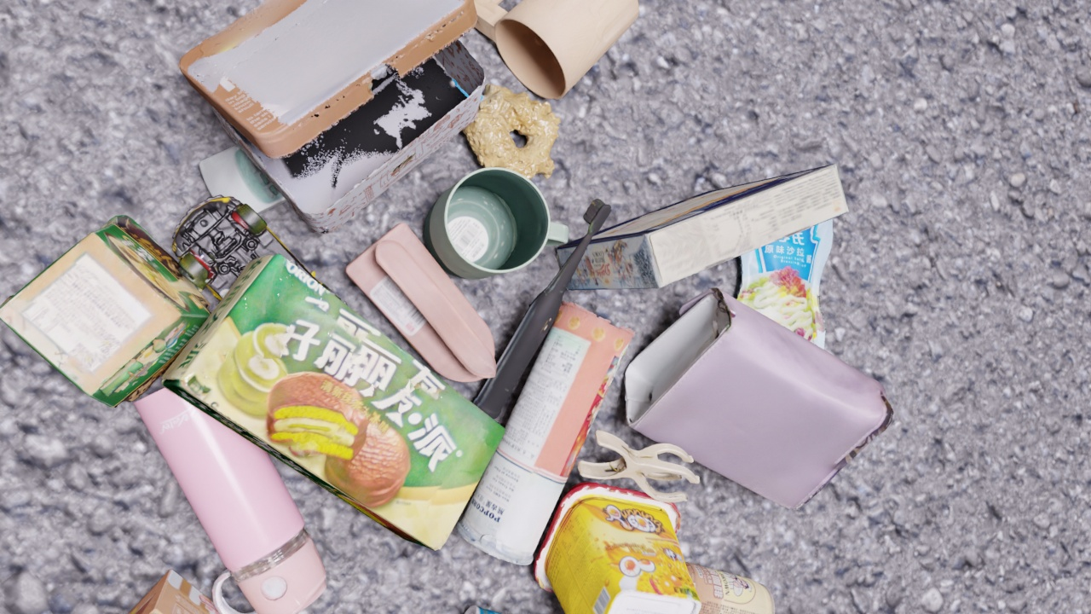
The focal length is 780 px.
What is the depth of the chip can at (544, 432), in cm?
66.6
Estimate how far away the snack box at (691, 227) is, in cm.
66.5
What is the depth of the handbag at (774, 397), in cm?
70.7
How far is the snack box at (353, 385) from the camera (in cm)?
59.7
